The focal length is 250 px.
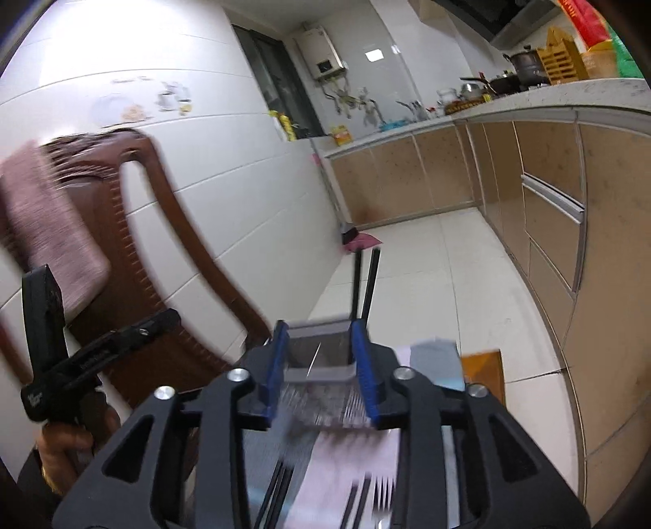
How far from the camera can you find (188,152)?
2.670 feet

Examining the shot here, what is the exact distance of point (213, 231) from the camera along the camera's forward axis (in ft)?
2.95

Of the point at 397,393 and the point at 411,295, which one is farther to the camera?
the point at 411,295

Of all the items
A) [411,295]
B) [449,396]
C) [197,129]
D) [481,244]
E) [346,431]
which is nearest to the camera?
[449,396]

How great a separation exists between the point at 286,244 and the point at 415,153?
4.253 ft

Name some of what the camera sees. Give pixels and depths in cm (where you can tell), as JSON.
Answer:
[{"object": "brown chair", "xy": [134, 252], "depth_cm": 29.6}, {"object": "pale pink cloth", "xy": [346, 460], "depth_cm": 25.9}, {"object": "fork", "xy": [383, 492]}]

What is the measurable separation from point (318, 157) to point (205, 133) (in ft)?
3.56

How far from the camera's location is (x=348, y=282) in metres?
1.56

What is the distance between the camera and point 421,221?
195.9cm

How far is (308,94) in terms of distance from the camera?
7.243 feet

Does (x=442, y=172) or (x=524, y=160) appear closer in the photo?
(x=524, y=160)

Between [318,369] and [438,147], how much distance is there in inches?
78.11

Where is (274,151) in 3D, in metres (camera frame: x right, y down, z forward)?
(-0.280, -0.670, 1.361)

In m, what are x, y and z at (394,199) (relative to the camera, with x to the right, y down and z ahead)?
(0.620, -0.556, 2.043)

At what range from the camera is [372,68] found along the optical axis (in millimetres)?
1846

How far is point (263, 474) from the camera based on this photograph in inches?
10.60

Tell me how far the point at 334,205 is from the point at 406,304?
3.555ft

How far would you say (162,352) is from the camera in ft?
0.95
